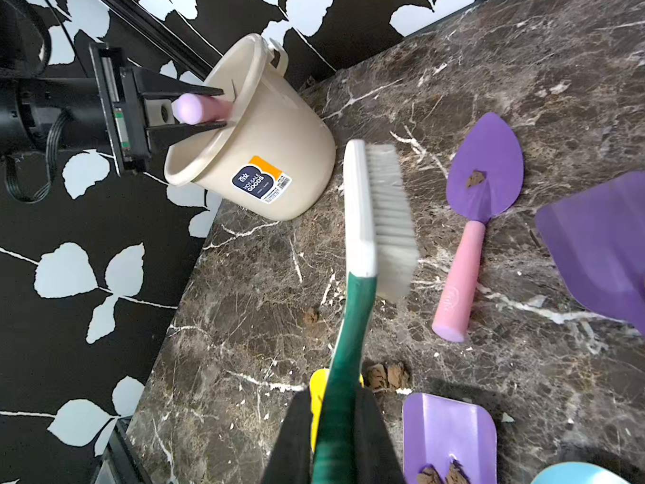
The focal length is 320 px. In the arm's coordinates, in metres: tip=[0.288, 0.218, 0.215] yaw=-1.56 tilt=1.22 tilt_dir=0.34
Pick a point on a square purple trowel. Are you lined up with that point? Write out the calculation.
Square purple trowel: at (619, 242)
Going straight down, the gripper lands at: (332, 402)
Error right in the image ≈ 0.095 m
Error up in the image ≈ 0.105 m
Image right, in the arm's axes = (cos(yaw), sin(yaw)) = (cos(-1.56), sin(-1.56)) = (0.011, -1.000)
Image up, in the arm's axes = (-sin(yaw), cos(yaw)) = (1.000, 0.011)
Move = error right * image right + error up * image up = 0.095 * (0.011, -1.000) + 0.105 * (1.000, 0.011) = (0.106, -0.094) m
Target = tip + move = (0.288, 0.218) + (0.106, -0.094) = (0.394, 0.124) m
Length of the move = sqrt(0.106^2 + (-0.094)^2) = 0.142 m
Lined up (within 0.02 m)? 0.142 >= 0.02, so no
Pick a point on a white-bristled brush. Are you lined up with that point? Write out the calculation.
White-bristled brush: at (377, 209)
Going straight down, the gripper lands at: (332, 402)
Error right in the image ≈ 0.013 m
Error up in the image ≈ 0.070 m
Image right, in the arm's axes = (cos(yaw), sin(yaw)) = (cos(-1.56), sin(-1.56)) = (0.011, -1.000)
Image up, in the arm's axes = (-sin(yaw), cos(yaw)) = (1.000, 0.011)
Move = error right * image right + error up * image up = 0.013 * (0.011, -1.000) + 0.070 * (1.000, 0.011) = (0.070, -0.012) m
Target = tip + move = (0.288, 0.218) + (0.070, -0.012) = (0.358, 0.206) m
Length of the move = sqrt(0.070^2 + (-0.012)^2) = 0.071 m
Lined up (within 0.02 m)? 0.071 >= 0.02, so no
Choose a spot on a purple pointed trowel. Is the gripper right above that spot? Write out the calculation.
Purple pointed trowel: at (485, 163)
Going straight down, the gripper lands at: (332, 402)
Error right in the image ≈ 0.034 m
Error up in the image ≈ 0.214 m
Image right, in the arm's axes = (cos(yaw), sin(yaw)) = (cos(-1.56), sin(-1.56)) = (0.011, -1.000)
Image up, in the arm's axes = (-sin(yaw), cos(yaw)) = (1.000, 0.011)
Move = error right * image right + error up * image up = 0.034 * (0.011, -1.000) + 0.214 * (1.000, 0.011) = (0.214, -0.032) m
Target = tip + move = (0.288, 0.218) + (0.214, -0.032) = (0.502, 0.186) m
Length of the move = sqrt(0.214^2 + (-0.032)^2) = 0.216 m
Lined up (within 0.02 m)? 0.216 >= 0.02, so no
